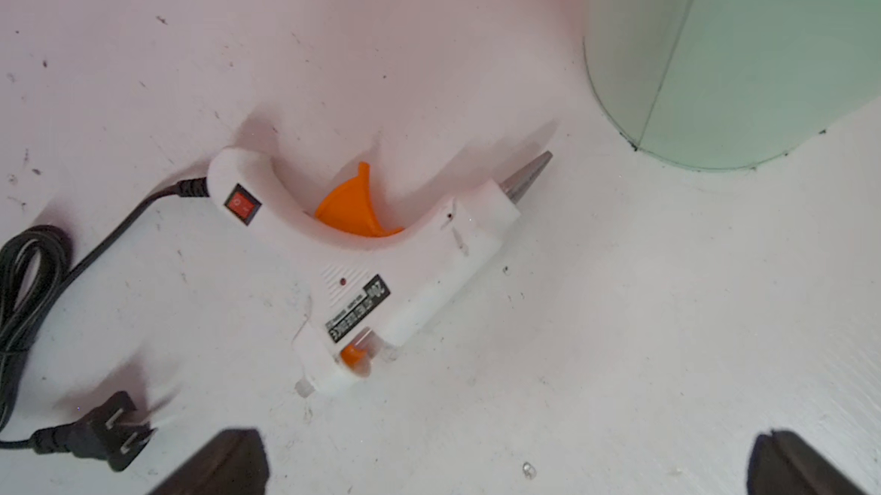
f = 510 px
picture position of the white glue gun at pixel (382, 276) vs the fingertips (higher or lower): higher
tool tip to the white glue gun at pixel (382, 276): 120mm
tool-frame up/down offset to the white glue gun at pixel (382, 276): down 36mm
